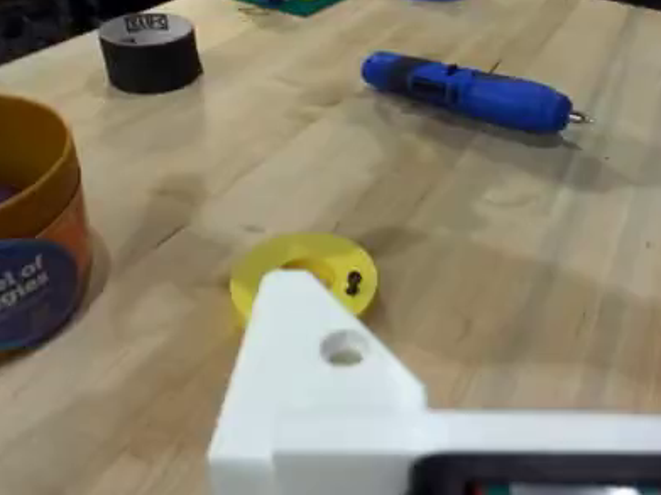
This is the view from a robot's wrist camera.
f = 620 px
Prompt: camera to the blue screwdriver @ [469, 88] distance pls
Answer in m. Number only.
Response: 0.564

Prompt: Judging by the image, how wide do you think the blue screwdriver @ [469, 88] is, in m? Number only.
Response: 0.042

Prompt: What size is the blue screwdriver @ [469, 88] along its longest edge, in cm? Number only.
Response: 21.0

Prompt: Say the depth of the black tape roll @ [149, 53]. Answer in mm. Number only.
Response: 561

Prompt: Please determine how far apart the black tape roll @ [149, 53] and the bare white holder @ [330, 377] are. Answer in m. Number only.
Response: 0.522

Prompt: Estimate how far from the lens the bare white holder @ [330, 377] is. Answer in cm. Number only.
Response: 12.3

